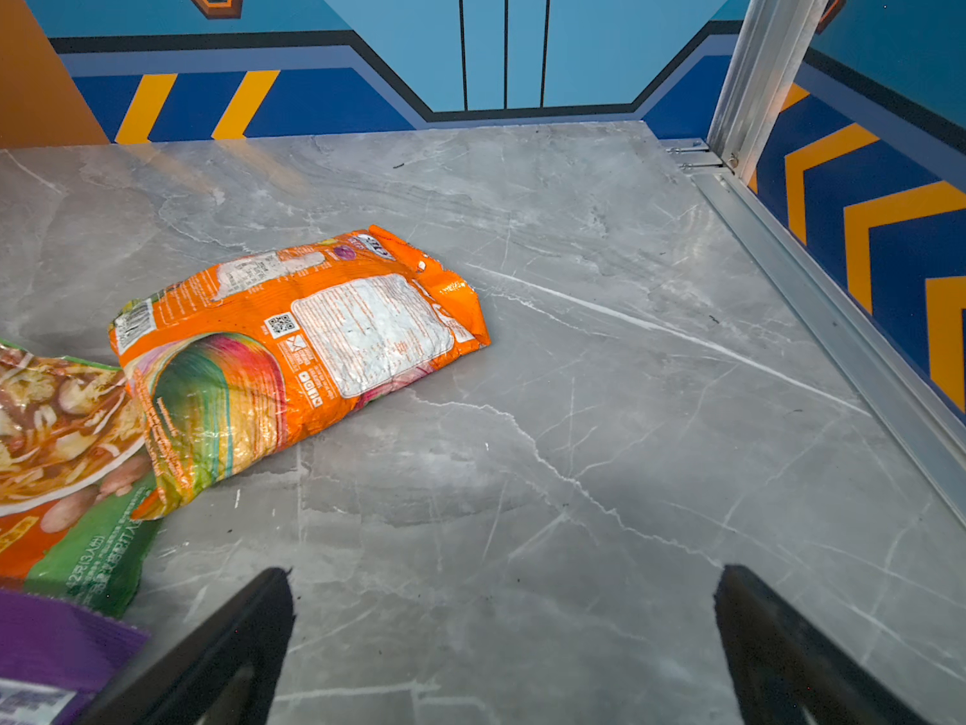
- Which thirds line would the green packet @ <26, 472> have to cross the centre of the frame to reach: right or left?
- right
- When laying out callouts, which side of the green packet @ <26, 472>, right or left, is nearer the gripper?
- right
